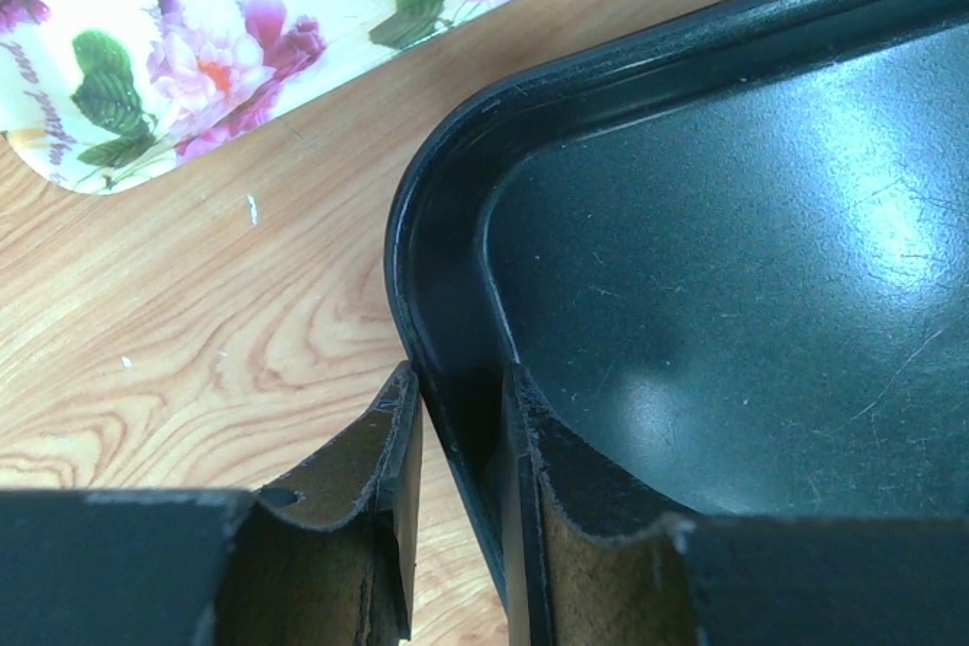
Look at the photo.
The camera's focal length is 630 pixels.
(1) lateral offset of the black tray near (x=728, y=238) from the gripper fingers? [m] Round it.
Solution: Something like 0.06m right.
